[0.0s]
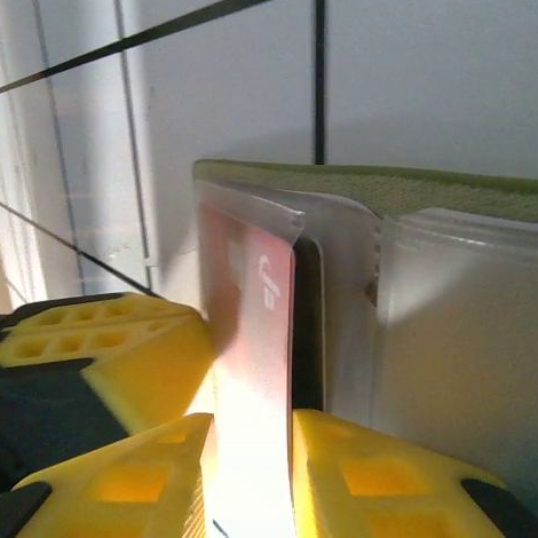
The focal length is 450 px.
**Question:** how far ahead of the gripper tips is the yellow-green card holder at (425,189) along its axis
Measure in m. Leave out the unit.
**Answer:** 0.011

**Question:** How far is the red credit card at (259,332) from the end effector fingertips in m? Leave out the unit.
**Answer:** 0.035

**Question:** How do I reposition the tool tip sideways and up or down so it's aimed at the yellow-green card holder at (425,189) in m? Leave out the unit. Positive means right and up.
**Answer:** 0.031, 0.049

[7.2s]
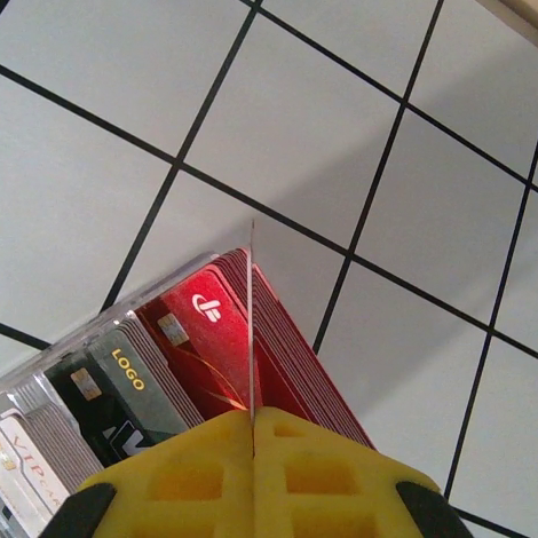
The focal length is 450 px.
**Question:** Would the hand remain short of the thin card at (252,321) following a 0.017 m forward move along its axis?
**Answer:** yes

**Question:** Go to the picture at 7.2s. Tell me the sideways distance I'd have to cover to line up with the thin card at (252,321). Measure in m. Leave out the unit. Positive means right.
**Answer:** 0.001

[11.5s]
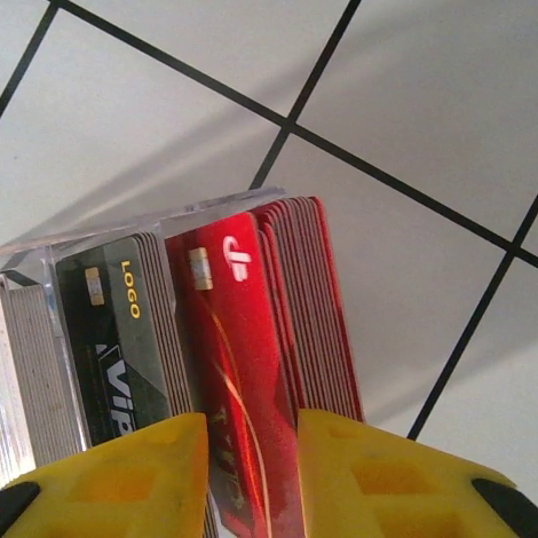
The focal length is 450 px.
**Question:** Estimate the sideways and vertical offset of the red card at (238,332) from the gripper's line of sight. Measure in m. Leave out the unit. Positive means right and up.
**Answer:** -0.003, 0.011

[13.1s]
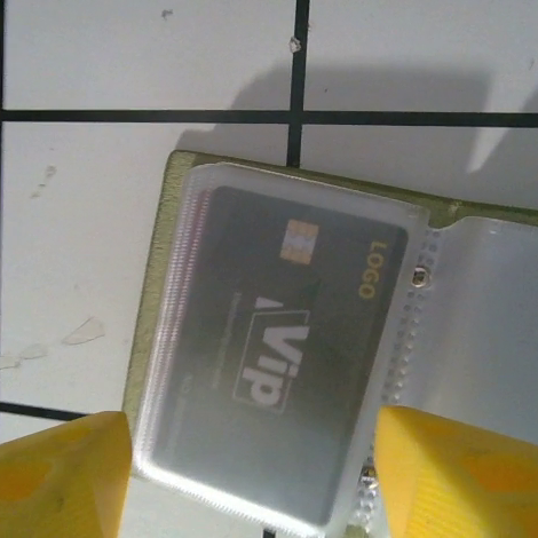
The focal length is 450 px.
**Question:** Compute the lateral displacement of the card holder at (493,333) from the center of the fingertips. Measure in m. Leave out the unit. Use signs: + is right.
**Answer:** 0.068

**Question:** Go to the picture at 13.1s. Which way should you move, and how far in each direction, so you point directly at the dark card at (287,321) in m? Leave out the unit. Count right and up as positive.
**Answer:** 0.011, 0.004

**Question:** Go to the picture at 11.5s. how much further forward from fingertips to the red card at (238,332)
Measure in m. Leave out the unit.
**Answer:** 0.020

